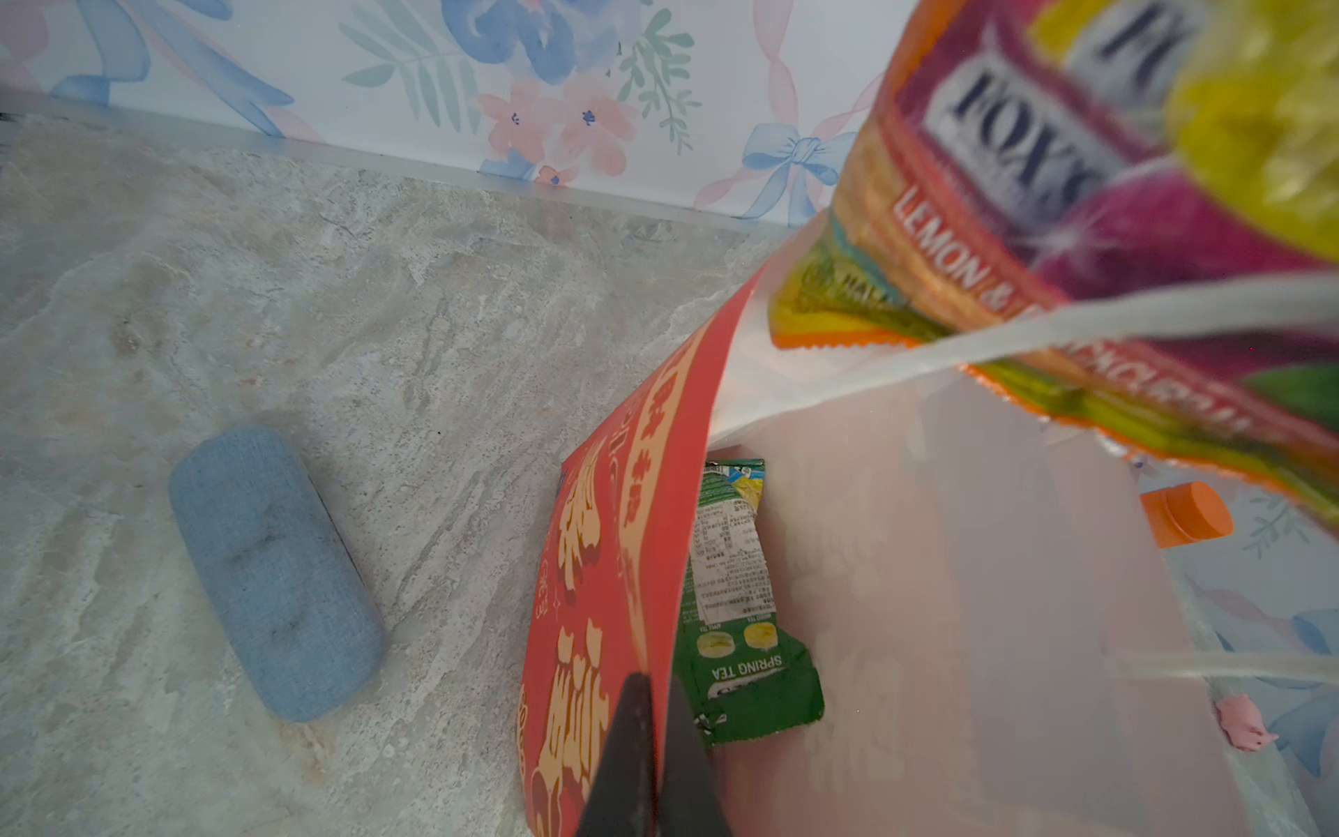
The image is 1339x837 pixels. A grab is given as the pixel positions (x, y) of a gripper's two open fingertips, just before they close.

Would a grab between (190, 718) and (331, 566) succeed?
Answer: No

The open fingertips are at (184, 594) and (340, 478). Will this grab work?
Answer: Yes

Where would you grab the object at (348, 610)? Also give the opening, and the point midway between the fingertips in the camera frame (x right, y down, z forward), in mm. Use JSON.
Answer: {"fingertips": [[199, 617], [363, 530]], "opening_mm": 83, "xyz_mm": [-215, 76, 271]}

